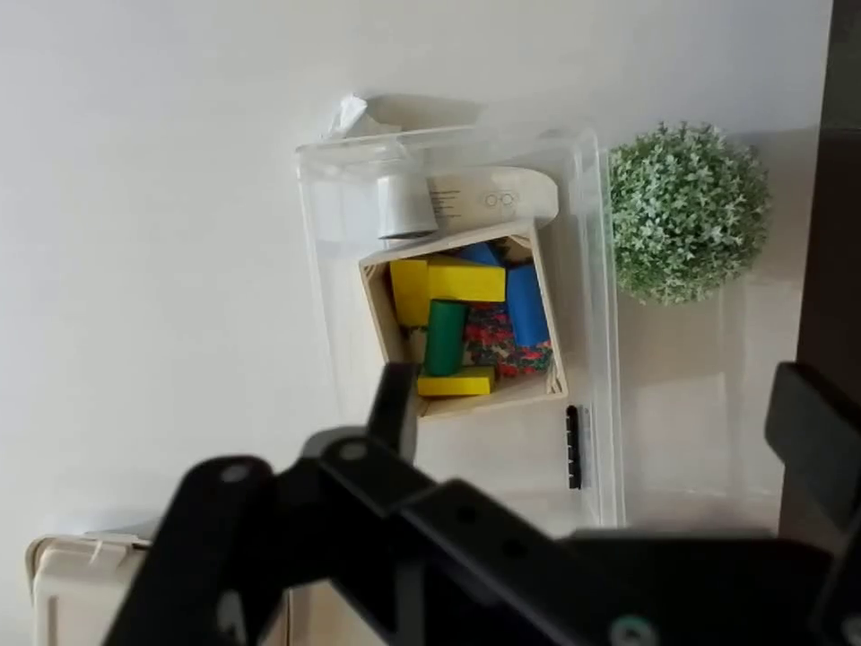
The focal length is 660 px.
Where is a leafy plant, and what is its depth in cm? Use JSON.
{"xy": [690, 178], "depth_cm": 41.2}
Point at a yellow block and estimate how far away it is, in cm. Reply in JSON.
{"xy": [463, 281], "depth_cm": 50.8}
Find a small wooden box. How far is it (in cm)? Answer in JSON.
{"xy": [526, 388], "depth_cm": 51.8}
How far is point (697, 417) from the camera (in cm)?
56.0
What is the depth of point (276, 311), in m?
0.57
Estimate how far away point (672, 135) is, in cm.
42.8
